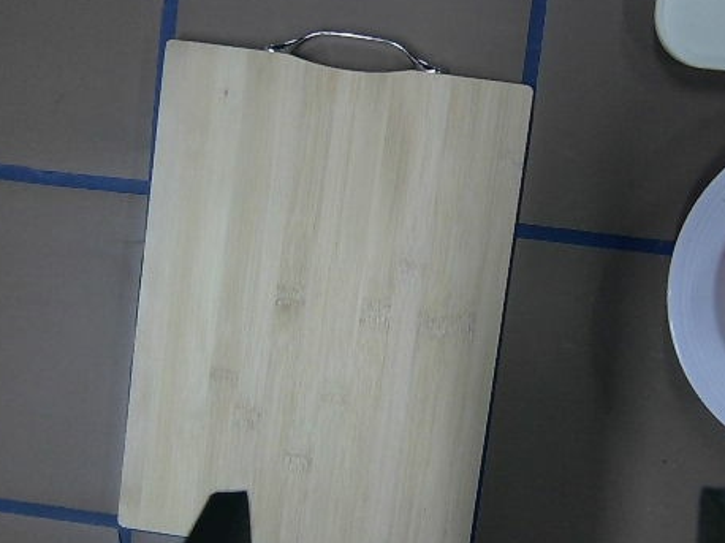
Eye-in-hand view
As the crow flies, the surface at (483, 222) to the surface at (627, 208) is ten centimetres.
The surface at (483, 222) lies at roughly forty-eight centimetres from the camera.
Relative to the camera, the surface at (413, 391) sits at a depth of fifty centimetres.
The real-world distance between the surface at (299, 159) and the surface at (413, 391) is approximately seventeen centimetres.
The distance from the camera to the surface at (306, 488) is fifty-one centimetres.
